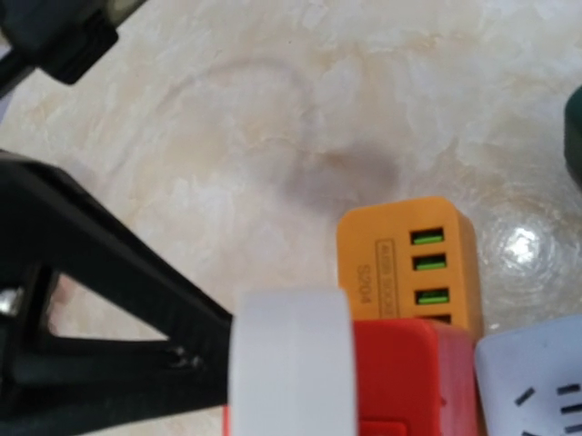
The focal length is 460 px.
- camera-to-spot at (357, 18) distance: 23.8 cm
- viewer distance to the spot at (36, 73): 44.1 cm
- distance camera to the spot at (266, 32): 27.1 cm
